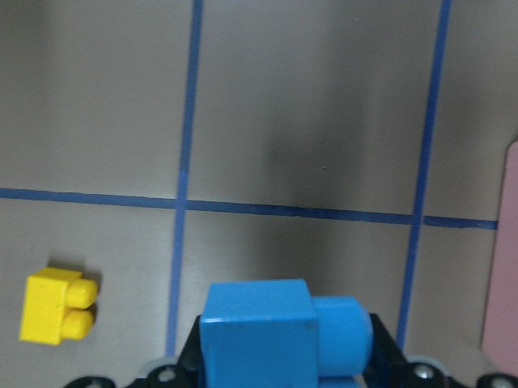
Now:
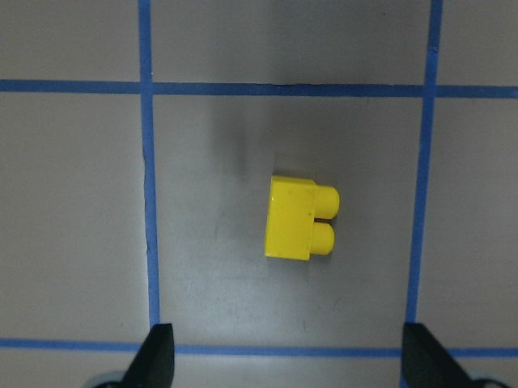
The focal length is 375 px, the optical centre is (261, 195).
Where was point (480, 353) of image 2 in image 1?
out of view
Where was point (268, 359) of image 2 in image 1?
out of view
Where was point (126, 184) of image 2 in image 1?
out of view
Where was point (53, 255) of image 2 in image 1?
out of view
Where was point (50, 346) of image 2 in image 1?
out of view
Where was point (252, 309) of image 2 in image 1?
out of view
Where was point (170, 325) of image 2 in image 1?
on the gripper
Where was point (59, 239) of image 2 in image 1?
out of view
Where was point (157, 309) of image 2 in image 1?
out of view
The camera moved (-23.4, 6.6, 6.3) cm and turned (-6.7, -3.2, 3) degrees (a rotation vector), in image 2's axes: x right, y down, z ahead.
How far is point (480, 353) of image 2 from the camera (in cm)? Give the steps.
In image 1: out of view, so can't triangulate
Depth by eye ≈ 36.5 cm
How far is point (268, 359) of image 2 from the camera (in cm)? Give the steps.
In image 1: out of view, so can't triangulate
Depth by eye ≈ 37.0 cm
